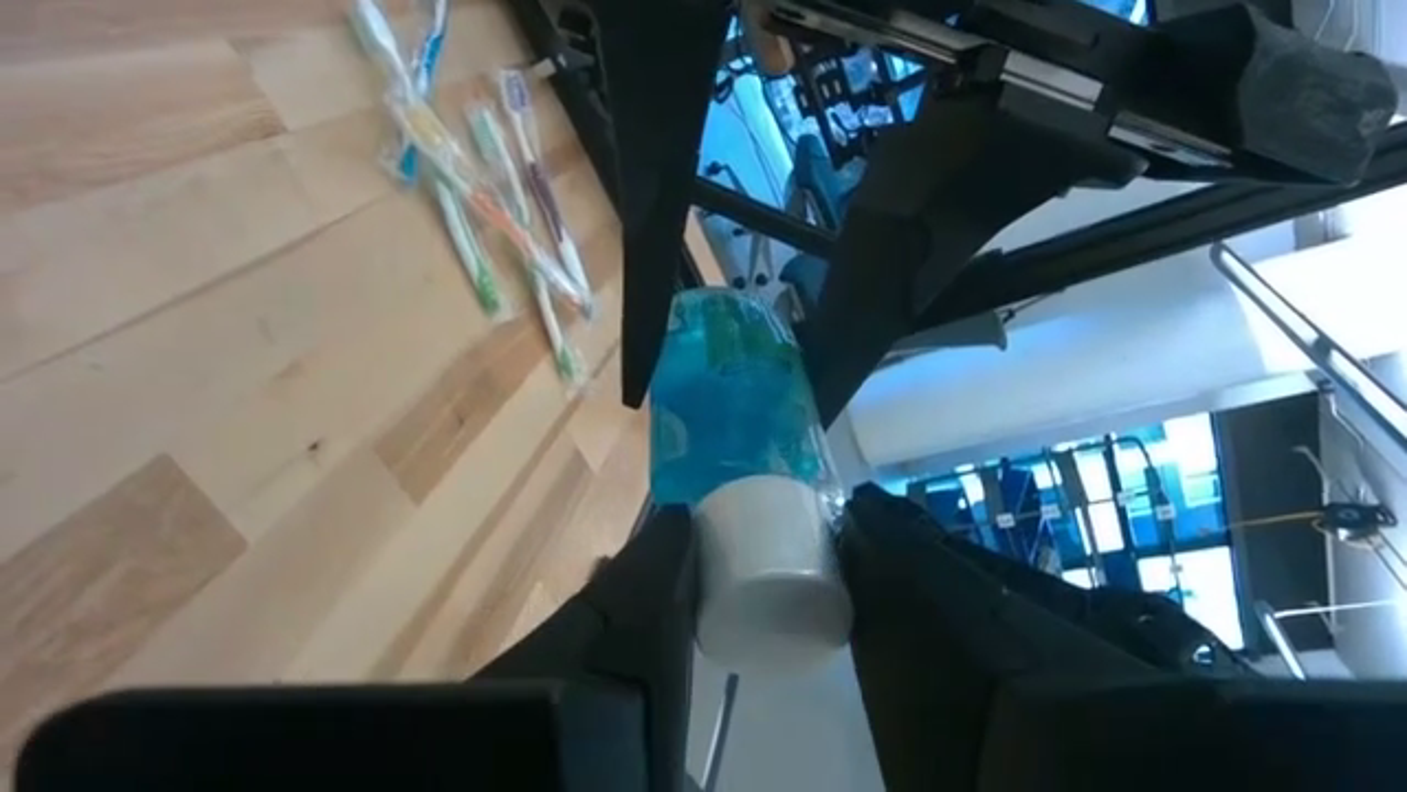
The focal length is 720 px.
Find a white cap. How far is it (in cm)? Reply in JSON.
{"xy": [774, 597], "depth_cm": 9.5}
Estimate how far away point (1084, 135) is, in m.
0.12
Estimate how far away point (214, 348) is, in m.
0.28
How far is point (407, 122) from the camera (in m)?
0.41
